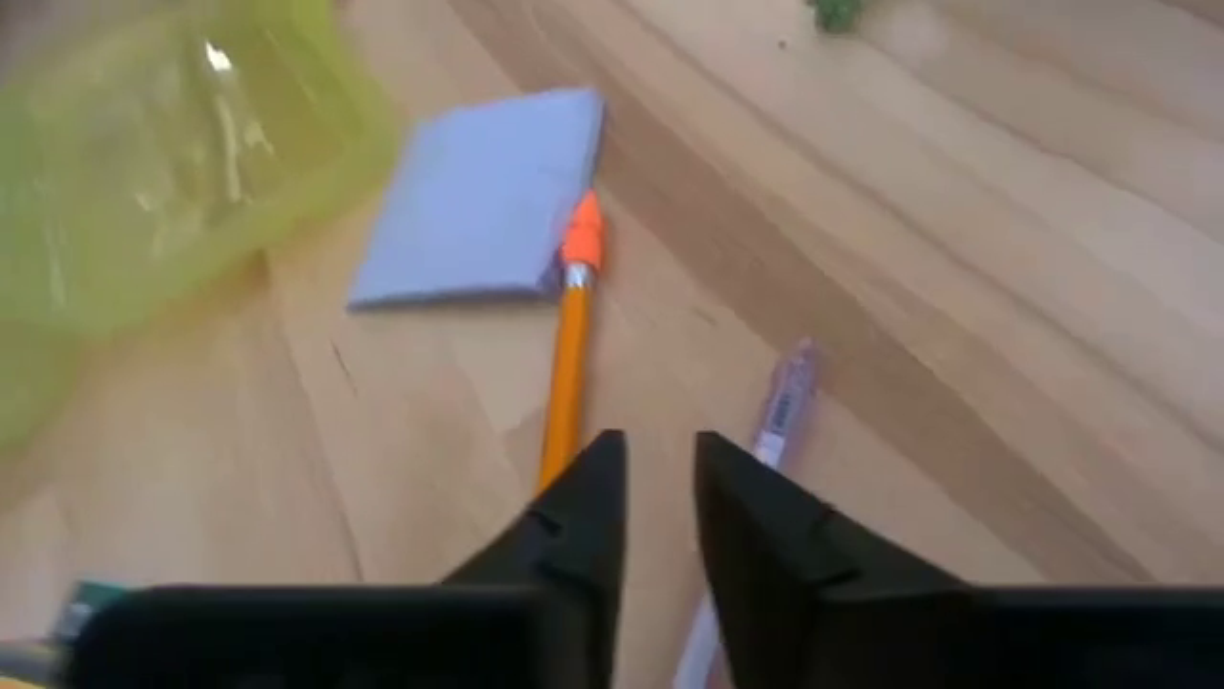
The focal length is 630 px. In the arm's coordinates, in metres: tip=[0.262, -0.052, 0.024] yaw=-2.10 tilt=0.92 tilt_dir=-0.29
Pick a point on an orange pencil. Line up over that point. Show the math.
Orange pencil: at (567, 364)
Going straight down, the gripper lands at: (703, 518)
Offset right in the picture ~ -0.031 m
Offset up in the picture ~ 0.041 m
Picture right, in the arm's axes = (cos(yaw), sin(yaw)) = (cos(-2.10), sin(-2.10)) = (-0.505, -0.863)
Picture up, in the arm's axes = (-sin(yaw), cos(yaw)) = (0.863, -0.505)
Move = offset right * picture right + offset up * picture up = -0.031 * (-0.505, -0.863) + 0.041 * (0.863, -0.505) = (0.051, 0.006) m
Target = tip + move = (0.262, -0.052) + (0.051, 0.006) = (0.313, -0.046) m
Distance to move = sqrt(0.051**2 + 0.006**2) = 0.051 m
Lined up already (within 0.02 m)? 0.051 >= 0.02, so no
